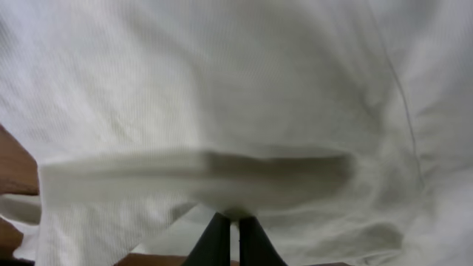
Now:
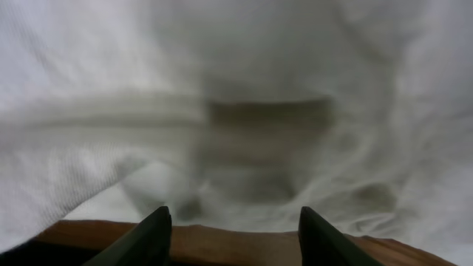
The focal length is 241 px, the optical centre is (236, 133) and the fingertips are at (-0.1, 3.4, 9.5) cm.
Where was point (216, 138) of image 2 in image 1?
[250, 187]
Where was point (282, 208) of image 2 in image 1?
[300, 245]
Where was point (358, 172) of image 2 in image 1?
[369, 213]
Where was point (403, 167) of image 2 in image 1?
[410, 209]
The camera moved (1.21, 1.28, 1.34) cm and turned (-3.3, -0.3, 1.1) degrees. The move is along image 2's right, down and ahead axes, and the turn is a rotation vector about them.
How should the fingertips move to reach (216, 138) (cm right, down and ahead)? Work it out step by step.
Same point in image 1: (250, 187)
Lens distortion: small
Corrected for the turn = (250, 187) rotated by (3.3, 0.3, -1.1) degrees = (252, 172)
Disparity in x = 252 - 216 = 36 px
Pixels from centre = 252 - 236 = 16 px
Depth = (focal length * move right - pixels from centre * move ahead) / disparity = (241 * 1.21 - 16 * 1.34) / 36 = (291.61 - 21.44) / 36 = 270.17 / 36 = 7.5 cm
Right of the camera = (x - centre x) * depth / focal length = (216 - 236) * 7.5 / 241 = -0.6 cm
Down from the camera = (y - centre y) * depth / focal length = (138 - 133) * 7.5 / 241 = 0.2 cm
From the fingertips = (right, down, depth) - fingertips = (-0.6, 0.2, 7.5) - (-0.1, 3.4, 9.5) = (-0.5, -3.2, -2.0) cm
Is that point where the fingertips would close? no
